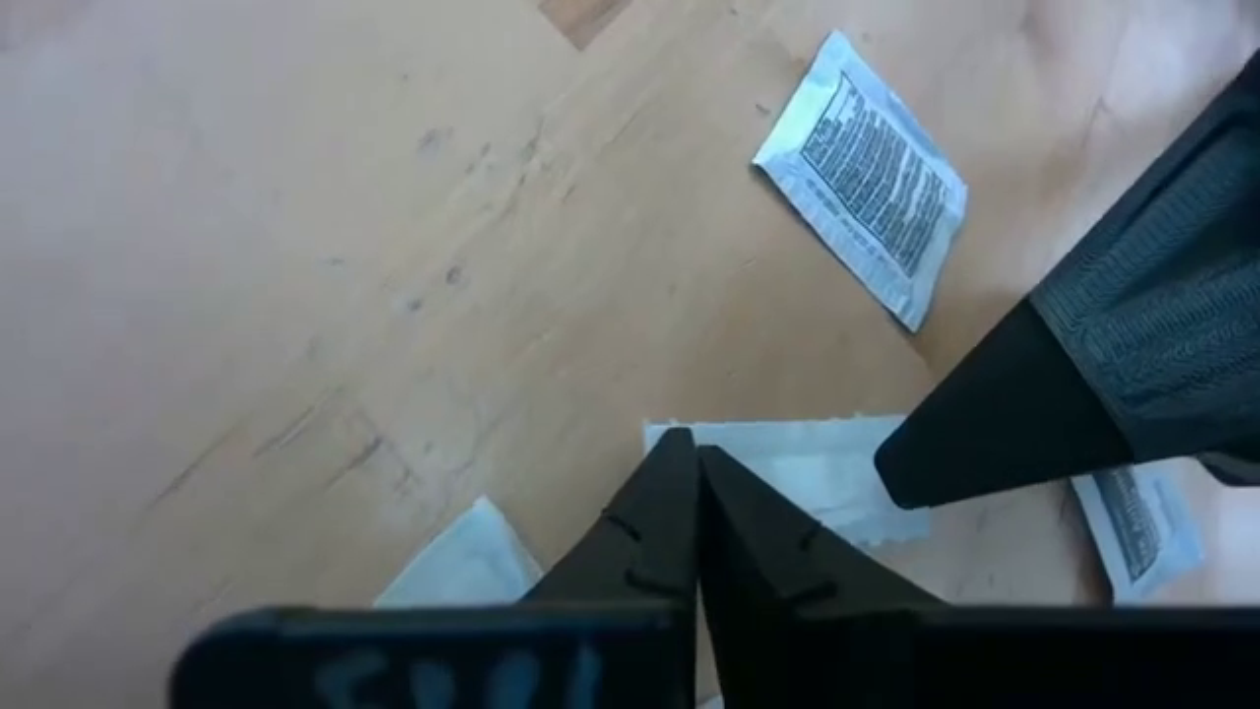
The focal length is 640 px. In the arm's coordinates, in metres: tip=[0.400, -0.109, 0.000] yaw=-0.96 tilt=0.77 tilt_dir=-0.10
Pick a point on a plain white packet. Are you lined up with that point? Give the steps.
Plain white packet: at (808, 467)
Spot straight below the gripper: (683, 471)
Error right in the image: about 0.029 m
Error up in the image: about 0.002 m
Image right, in the arm's axes = (cos(yaw), sin(yaw)) = (cos(-0.96), sin(-0.96)) = (0.574, -0.819)
Image up, in the arm's axes = (-sin(yaw), cos(yaw)) = (0.819, 0.574)
Move = error right * image right + error up * image up = 0.029 * (0.574, -0.819) + 0.002 * (0.819, 0.574) = (0.018, -0.023) m
Target = tip + move = (0.400, -0.109) + (0.018, -0.023) = (0.418, -0.132) m
Distance to move = sqrt(0.018^2 + (-0.023)^2) = 0.029 m
Lined up (within 0.02 m)? 0.029 >= 0.02, so no
